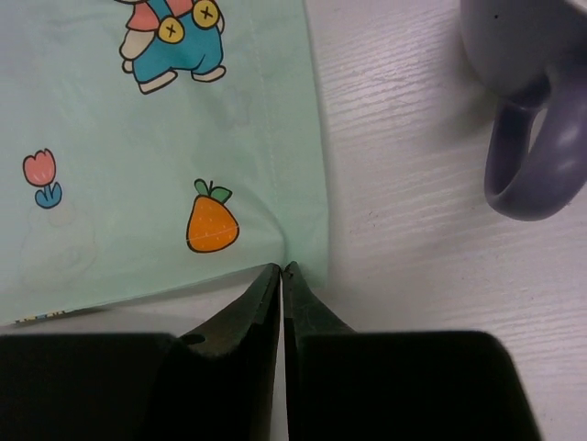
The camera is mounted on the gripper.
side offset the grey-blue mug at (525, 45) (mm) = right by 64
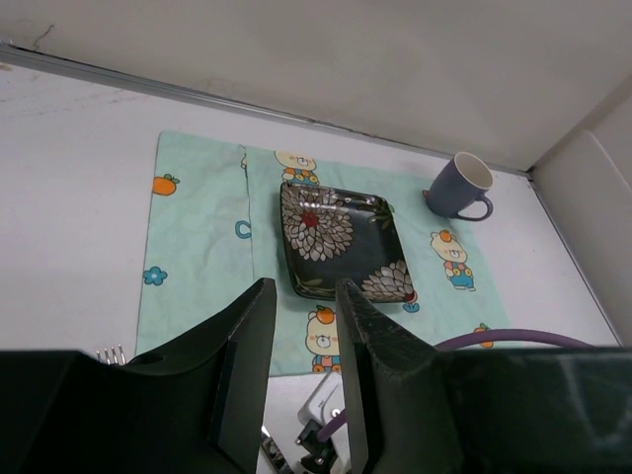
side offset the cloth at (215, 234) (mm) = left by 129
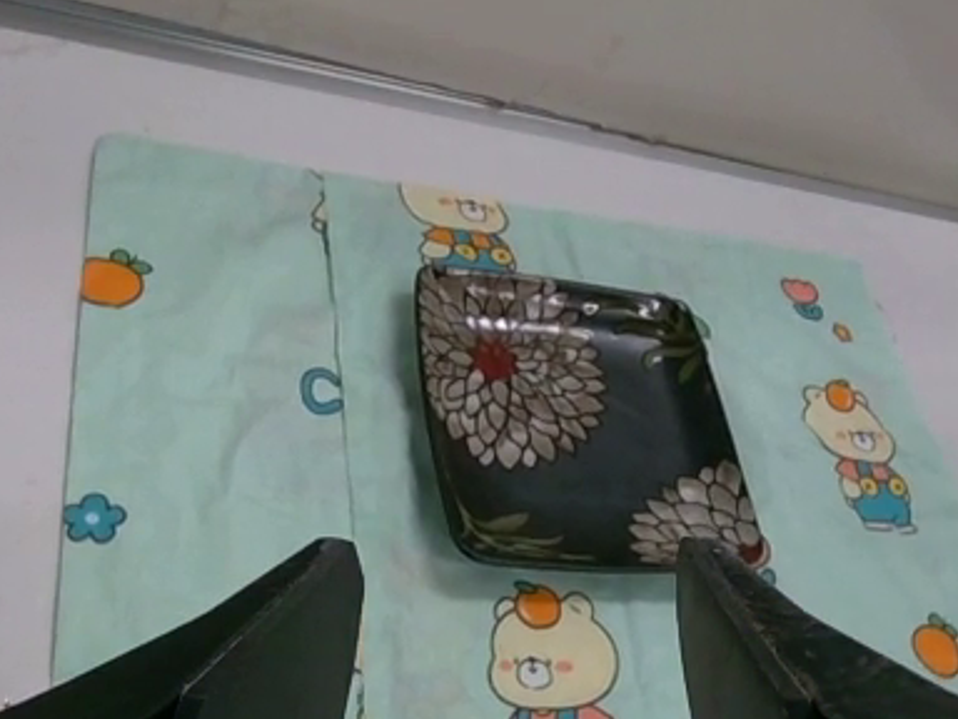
side offset the dark square flower plate at (580, 435) (mm) = right by 24
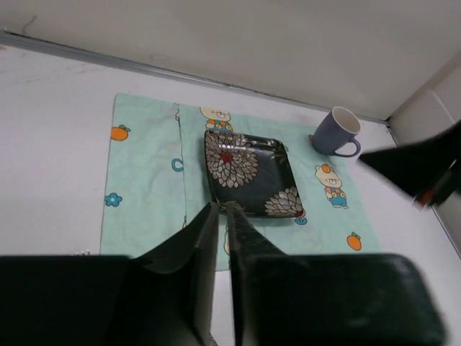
side offset the dark square flower plate at (248, 169) (mm) = right by 40
